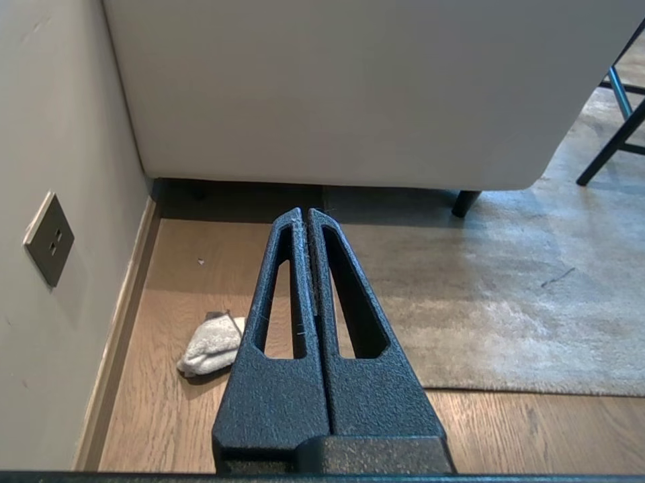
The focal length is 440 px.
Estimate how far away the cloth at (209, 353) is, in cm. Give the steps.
Actual size ≈ 12.2 cm
Opposite edges: (197, 376), (231, 316)
Size in the image = √((231 - 197)² + (376 - 316)²) = 69 px
Distance = focal length · actual size / size in the image = 440 · 12.2 / 69 = 77.8 cm
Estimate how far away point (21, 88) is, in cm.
45.4
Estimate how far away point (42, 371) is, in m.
0.530
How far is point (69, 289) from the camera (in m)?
0.592
